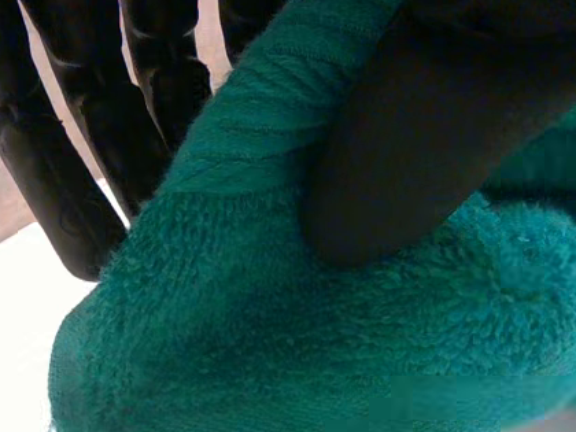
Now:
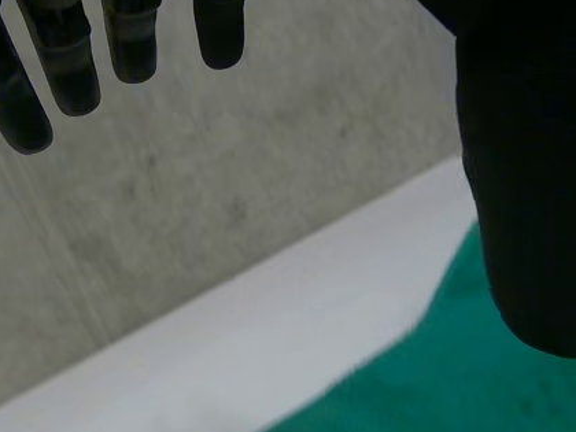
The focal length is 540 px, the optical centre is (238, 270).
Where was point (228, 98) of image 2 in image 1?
out of view
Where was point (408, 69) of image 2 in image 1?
out of view
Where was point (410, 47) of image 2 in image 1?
out of view
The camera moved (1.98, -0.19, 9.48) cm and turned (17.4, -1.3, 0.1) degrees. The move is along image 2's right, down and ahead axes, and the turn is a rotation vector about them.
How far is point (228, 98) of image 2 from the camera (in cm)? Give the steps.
Match in image 1: out of view, so can't triangulate
Estimated depth: about 66.2 cm
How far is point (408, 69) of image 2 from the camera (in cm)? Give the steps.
Match in image 1: out of view, so can't triangulate
Estimated depth: about 79.7 cm
